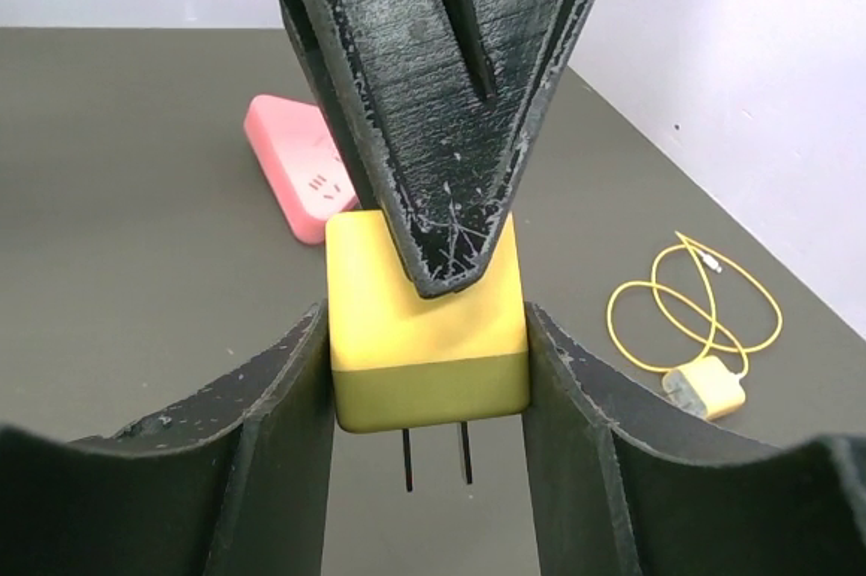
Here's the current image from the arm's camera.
Is the plug at pixel [703, 388] out of reach for the gripper fingertips if they can only go 50cm in a straight line?
Answer: Nope
To get the plug at pixel [703, 388] onto the pink power strip at pixel [285, 129], is the required image direction down or up?
Answer: Up
Relative to the pink power strip at pixel [285, 129], is the gripper on the right or the left in this photo?
Answer: Right
